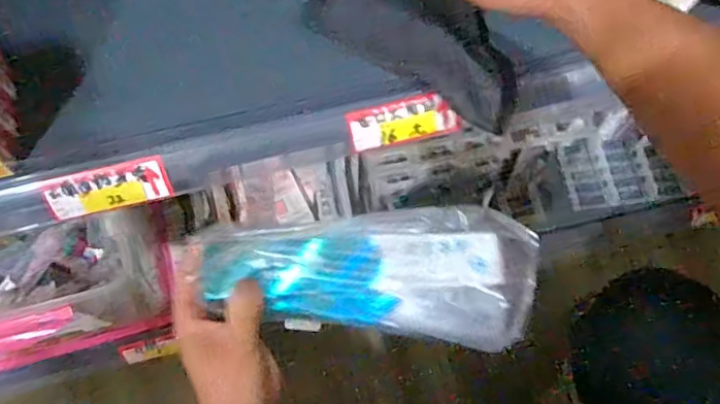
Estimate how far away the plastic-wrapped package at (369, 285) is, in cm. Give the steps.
Endpoints: (199, 236), (534, 292)
True size ≈ 23.3 cm
Size in the image = sqrt((534 - 199)^2 + (292 - 236)^2) = 340 px
Focal length ≈ 590 px
Depth = focal length * true size / size in the image = 590 * 23.3 / 340 = 40.4 cm
